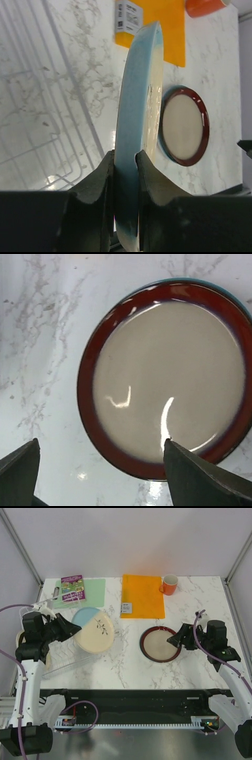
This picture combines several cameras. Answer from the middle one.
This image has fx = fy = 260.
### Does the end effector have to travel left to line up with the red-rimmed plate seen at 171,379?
nope

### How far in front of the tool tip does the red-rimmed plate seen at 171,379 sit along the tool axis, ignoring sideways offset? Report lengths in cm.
11.3 cm

